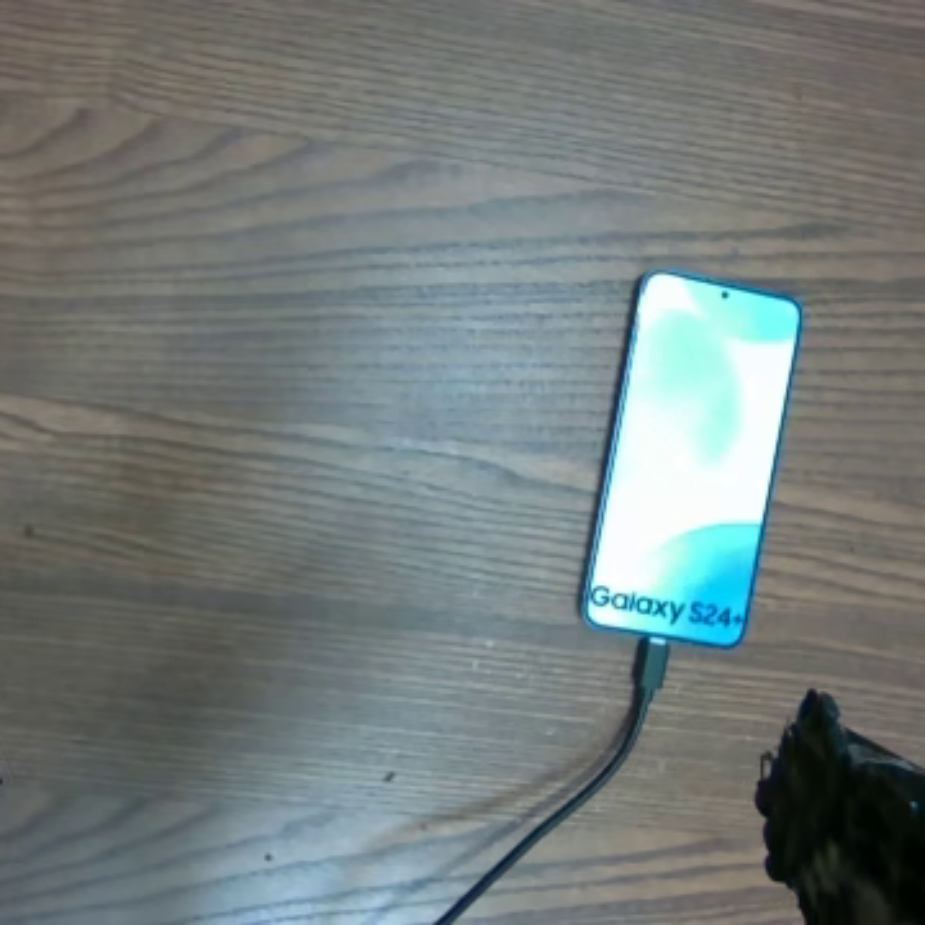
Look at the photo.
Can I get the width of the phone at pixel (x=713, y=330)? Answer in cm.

Best guess: 7.5 centimetres.

